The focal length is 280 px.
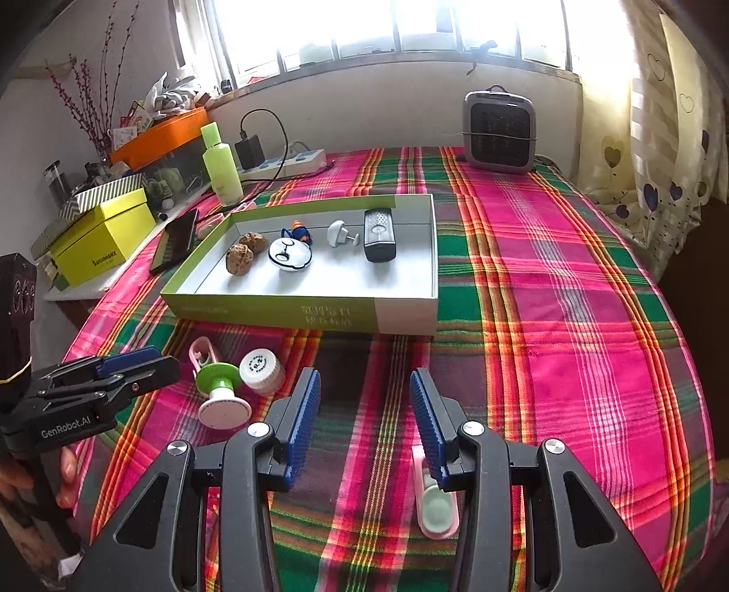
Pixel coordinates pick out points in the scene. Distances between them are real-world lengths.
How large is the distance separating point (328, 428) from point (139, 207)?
0.602 m

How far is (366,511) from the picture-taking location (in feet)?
0.377

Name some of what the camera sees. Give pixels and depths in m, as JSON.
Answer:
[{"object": "pink case", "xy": [438, 501], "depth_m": 0.097}]

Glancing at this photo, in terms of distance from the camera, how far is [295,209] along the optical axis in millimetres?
294

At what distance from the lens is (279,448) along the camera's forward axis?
0.239 feet

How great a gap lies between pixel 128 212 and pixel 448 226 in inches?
23.05

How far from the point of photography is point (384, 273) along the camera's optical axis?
0.235 metres

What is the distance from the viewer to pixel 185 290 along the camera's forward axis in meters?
0.247

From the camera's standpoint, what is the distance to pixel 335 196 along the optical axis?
36.1 centimetres

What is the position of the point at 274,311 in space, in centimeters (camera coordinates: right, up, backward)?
(-6.3, -0.4, -19.5)

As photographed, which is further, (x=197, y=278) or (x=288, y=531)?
(x=197, y=278)

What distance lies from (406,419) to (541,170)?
0.484 m

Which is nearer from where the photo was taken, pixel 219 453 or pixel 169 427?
pixel 219 453

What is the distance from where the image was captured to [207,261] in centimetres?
27.9

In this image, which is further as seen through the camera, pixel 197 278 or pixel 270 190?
pixel 270 190

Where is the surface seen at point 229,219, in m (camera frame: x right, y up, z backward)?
(-0.164, 0.107, -0.309)

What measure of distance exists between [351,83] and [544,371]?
2.151 feet

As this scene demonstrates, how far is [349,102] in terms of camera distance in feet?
1.709
